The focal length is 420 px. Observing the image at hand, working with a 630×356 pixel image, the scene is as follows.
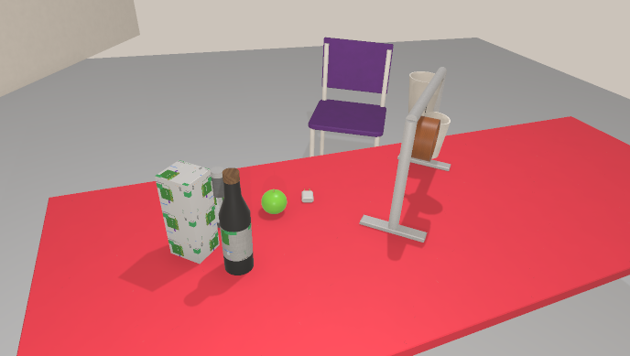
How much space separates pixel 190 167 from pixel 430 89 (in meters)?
0.566

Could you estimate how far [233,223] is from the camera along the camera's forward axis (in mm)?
801

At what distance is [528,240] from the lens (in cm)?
99.4

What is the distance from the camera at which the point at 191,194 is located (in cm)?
81.2

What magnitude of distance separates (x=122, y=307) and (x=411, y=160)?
2.853 ft

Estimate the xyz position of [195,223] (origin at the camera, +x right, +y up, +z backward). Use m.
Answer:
(-0.235, -0.091, -0.847)

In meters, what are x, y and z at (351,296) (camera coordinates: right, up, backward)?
(0.072, -0.235, -0.833)

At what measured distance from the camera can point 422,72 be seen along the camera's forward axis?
1.163 m

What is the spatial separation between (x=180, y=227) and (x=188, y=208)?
63mm

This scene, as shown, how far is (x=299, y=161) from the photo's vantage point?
1.277 m

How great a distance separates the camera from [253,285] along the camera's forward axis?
0.852 metres

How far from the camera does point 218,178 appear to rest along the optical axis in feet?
3.081

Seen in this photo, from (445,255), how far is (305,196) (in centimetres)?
37.9

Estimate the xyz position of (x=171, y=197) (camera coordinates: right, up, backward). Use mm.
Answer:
(-275, -37, -829)

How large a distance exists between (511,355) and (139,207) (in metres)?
1.553

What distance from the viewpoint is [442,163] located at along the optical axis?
4.180ft

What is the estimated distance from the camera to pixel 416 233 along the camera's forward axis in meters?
0.984

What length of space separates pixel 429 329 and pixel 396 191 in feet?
1.011
